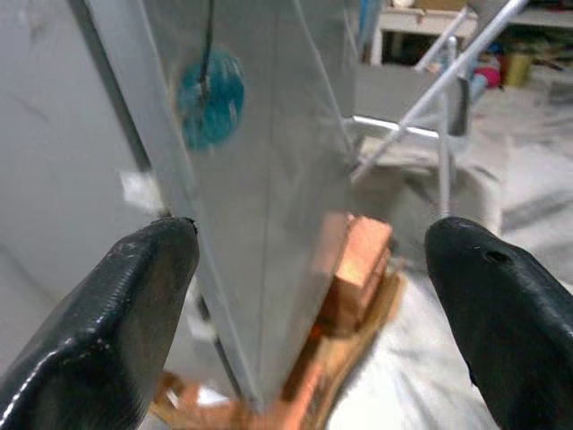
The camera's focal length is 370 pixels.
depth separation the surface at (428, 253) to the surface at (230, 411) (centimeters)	47.9
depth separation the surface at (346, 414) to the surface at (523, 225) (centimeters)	38.1
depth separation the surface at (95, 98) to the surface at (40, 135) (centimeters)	5.3
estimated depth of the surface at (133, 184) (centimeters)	26.4
